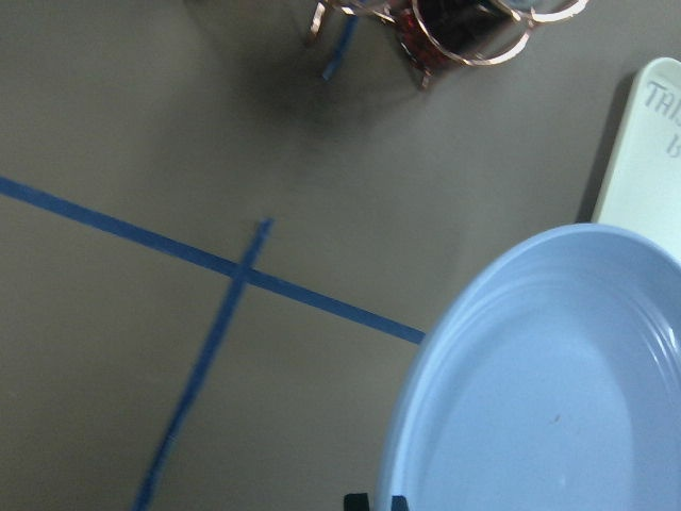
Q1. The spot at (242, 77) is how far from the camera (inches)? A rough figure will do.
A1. About 13 inches from the camera.

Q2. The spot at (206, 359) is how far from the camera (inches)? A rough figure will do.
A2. About 12 inches from the camera.

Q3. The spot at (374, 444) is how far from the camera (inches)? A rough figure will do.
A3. About 13 inches from the camera.

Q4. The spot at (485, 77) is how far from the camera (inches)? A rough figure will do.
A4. About 15 inches from the camera.

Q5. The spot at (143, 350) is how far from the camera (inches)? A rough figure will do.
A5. About 12 inches from the camera.

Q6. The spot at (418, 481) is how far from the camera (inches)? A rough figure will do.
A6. About 7 inches from the camera.

